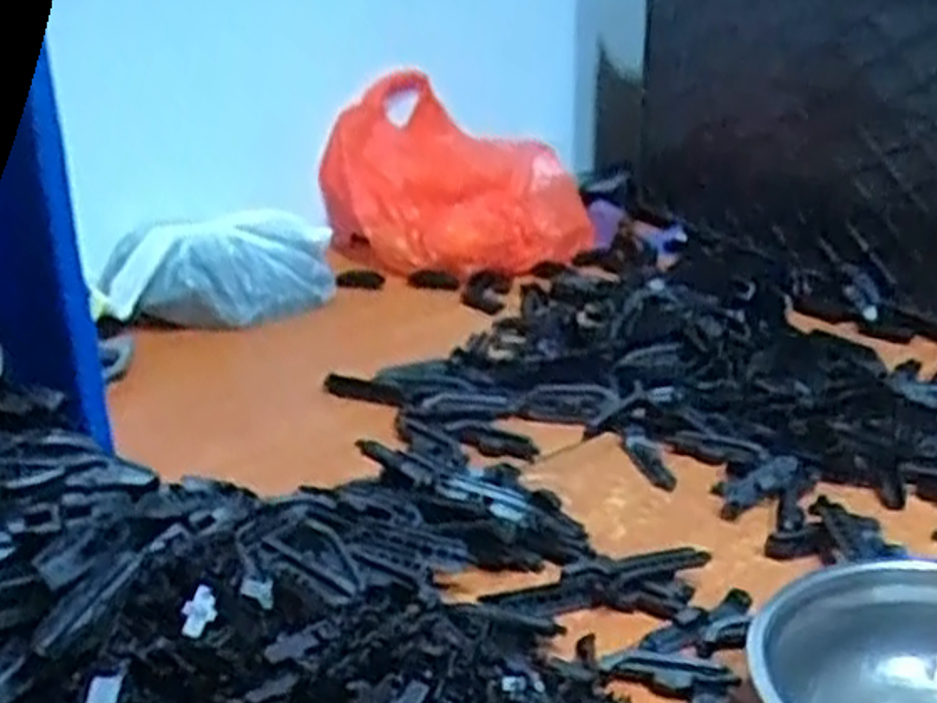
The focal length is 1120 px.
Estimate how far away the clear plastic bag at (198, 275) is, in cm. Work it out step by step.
Endpoints: (90, 292), (330, 263)
Physical span ≈ 22.5 cm
Span in pixels = √((330 − 90)² + (292 − 263)²) = 242 px
Distance from the camera = focal length × physical span ÷ span in pixels = 1120 × 22.5 ÷ 242 = 104.1 cm
